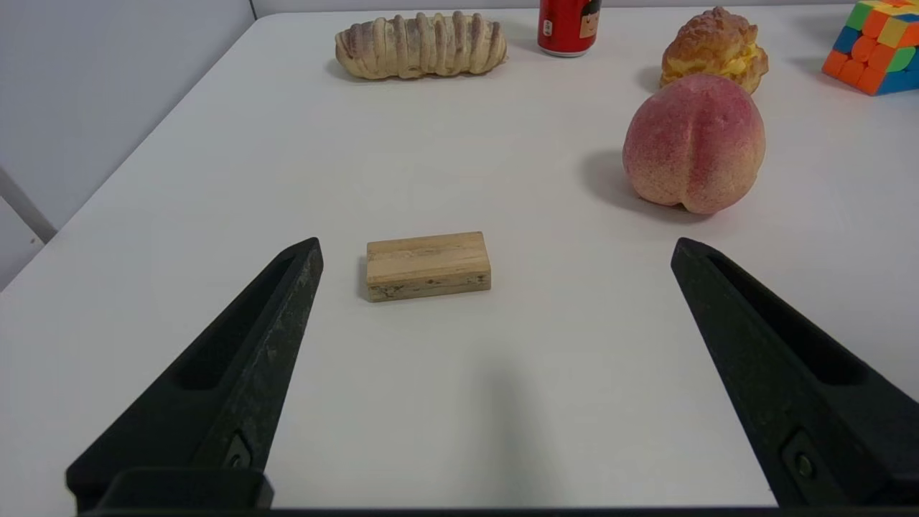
> Set the gripper width for the wooden block located at (422,266): how wide is it? Report lengths in centimeters. Roughly is fine. Don't use digits.
Three centimetres.
> Length of the straight line joining the can located at (560,36) and the wooden block located at (422,266)? Report lengths in centimeters. Roughly is fine. Don't use digits.
Thirty-two centimetres.
> In the real world, how long is the wooden block located at (422,266)? Report lengths in centimeters. Roughly is fine. Don't use digits.
Six centimetres.
> Which one is closer up, the wooden block located at (422,266) or the can?
The wooden block.
